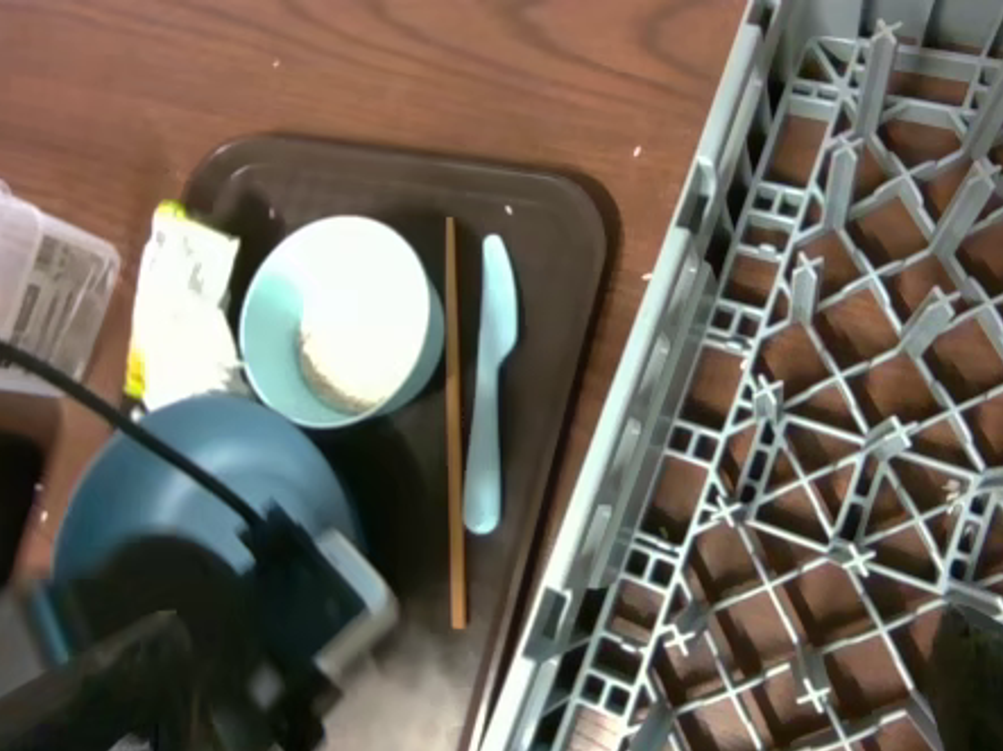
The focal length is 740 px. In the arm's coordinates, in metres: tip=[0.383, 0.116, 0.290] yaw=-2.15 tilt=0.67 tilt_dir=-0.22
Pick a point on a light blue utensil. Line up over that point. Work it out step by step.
Light blue utensil: at (496, 281)
Spot straight below the gripper: (724, 577)
Gap right in the image ~ -0.124 m
Gap up in the image ~ 0.166 m
Image right, in the arm's axes = (cos(yaw), sin(yaw)) = (cos(-2.15), sin(-2.15)) = (-0.547, -0.837)
Image up, in the arm's axes = (-sin(yaw), cos(yaw)) = (0.837, -0.547)
Move = gap right * image right + gap up * image up = -0.124 * (-0.547, -0.837) + 0.166 * (0.837, -0.547) = (0.207, 0.013) m
Goal = tip + move = (0.383, 0.116) + (0.207, 0.013) = (0.590, 0.129) m
Distance to move = sqrt(0.207**2 + 0.013**2) = 0.207 m
Already lined up (within 0.02 m)? 0.207 >= 0.02, so no
